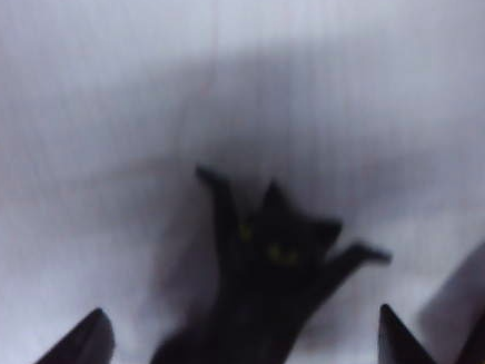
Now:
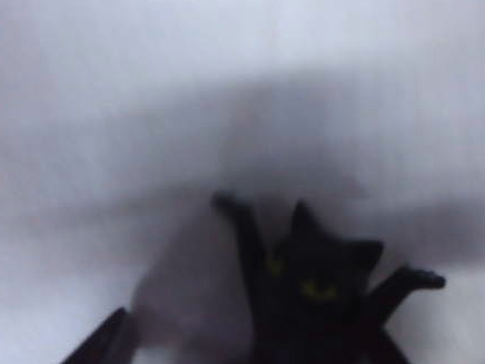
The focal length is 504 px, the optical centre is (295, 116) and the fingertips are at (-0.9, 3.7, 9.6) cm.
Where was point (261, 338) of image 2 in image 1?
[226, 297]
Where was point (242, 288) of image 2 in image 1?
[214, 252]
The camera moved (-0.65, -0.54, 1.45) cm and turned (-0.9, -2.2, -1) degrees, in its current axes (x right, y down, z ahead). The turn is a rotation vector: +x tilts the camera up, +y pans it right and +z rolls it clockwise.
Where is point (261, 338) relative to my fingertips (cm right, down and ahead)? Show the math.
Same point in image 1: (226, 297)
Lens distortion: small
With the camera's turn undone = (226, 297) rotated by (0.9, 2.2, 1) degrees = (243, 286)
Shift in y = 286 − 338 = -52 px
Pixels from centre = 286 − 116 = 170 px
Depth = (focal length × move down − pixels from centre × move ahead) / shift = (504 × (-0.54) − 170 × 1.45) / (-52) = (-272.16 − 246.5) / (-52) = -518.66 / (-52) = 10.0 cm
Right of the camera = (x − centre x) × depth / focal length = (261 − 295) × 10.0 / 504 = -0.7 cm
Down from the camera = (y − centre y) × depth / focal length = (338 − 116) × 10.0 / 504 = 4.4 cm
Offset = (right, down, depth) − fingertips = (-0.7, 4.4, 10.0) − (-0.9, 3.7, 9.6) = (0.2, 0.7, 0.4) cm
Would closing now pinch that exact spot? yes
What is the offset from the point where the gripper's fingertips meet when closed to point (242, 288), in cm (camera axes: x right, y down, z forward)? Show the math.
Same point in image 1: (214, 252)
Lens distortion: small
With the camera's turn undone = (214, 252) rotated by (0.9, 2.2, 1) degrees = (232, 242)
Shift in y = 242 − 288 = -46 px
Pixels from centre = 242 − 116 = 126 px
Depth = (focal length × move down − pixels from centre × move ahead) / shift = (504 × (-0.54) − 126 × 1.45) / (-46) = (-272.16 − 182.7) / (-46) = -454.86 / (-46) = 9.9 cm
Right of the camera = (x − centre x) × depth / focal length = (242 − 295) × 9.9 / 504 = -1.0 cm
Down from the camera = (y − centre y) × depth / focal length = (288 − 116) × 9.9 / 504 = 3.4 cm
Offset = (right, down, depth) − fingertips = (-1.0, 3.4, 9.9) − (-0.9, 3.7, 9.6) = (-0.1, -0.3, 0.3) cm
Would closing now pinch that exact spot? yes
